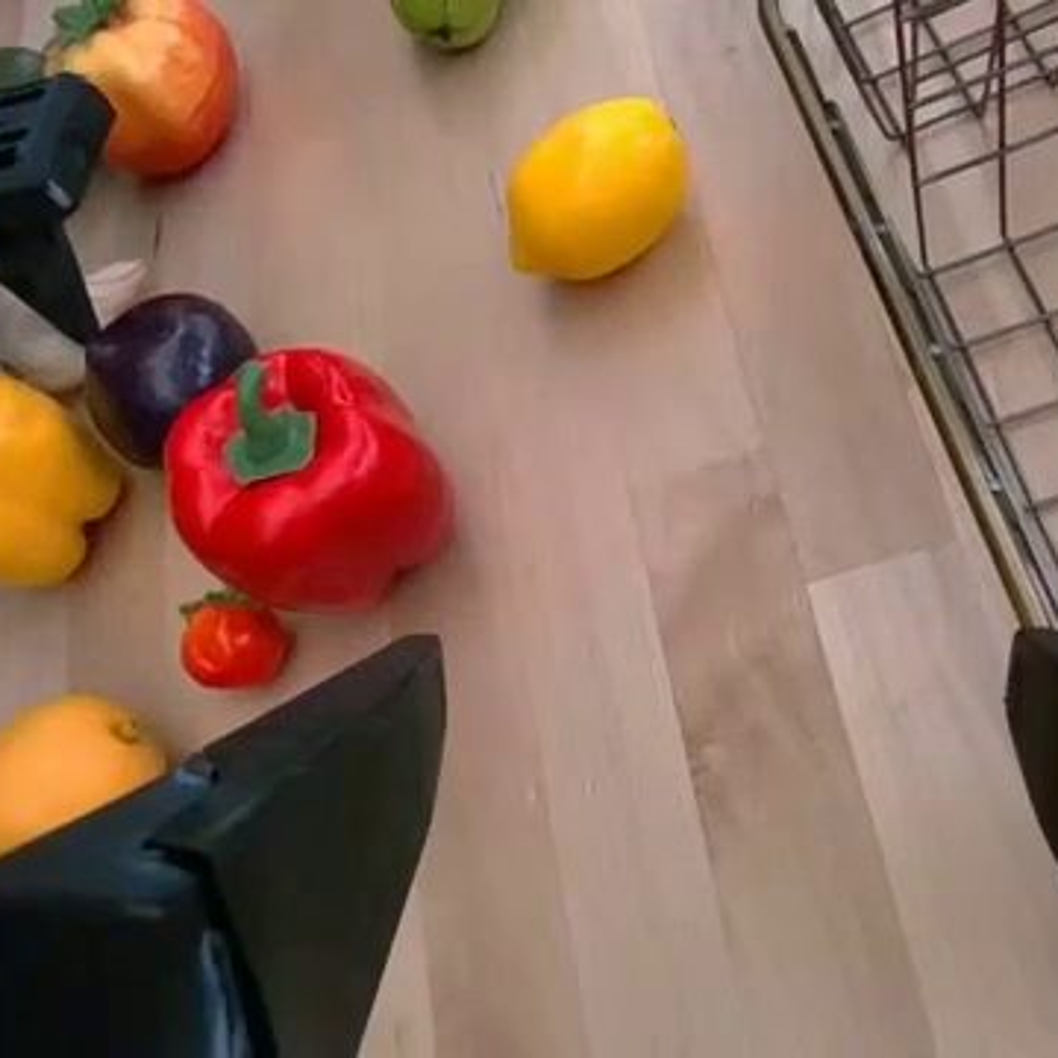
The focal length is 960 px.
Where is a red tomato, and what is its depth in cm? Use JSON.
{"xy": [236, 642], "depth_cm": 32.0}
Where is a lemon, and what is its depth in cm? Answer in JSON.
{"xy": [598, 180], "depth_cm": 31.4}
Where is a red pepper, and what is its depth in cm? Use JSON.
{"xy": [310, 489], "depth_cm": 27.3}
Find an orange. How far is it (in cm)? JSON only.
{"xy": [74, 753], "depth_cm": 30.3}
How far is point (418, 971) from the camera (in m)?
0.29
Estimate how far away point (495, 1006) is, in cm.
28.2
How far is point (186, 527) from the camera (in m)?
0.28
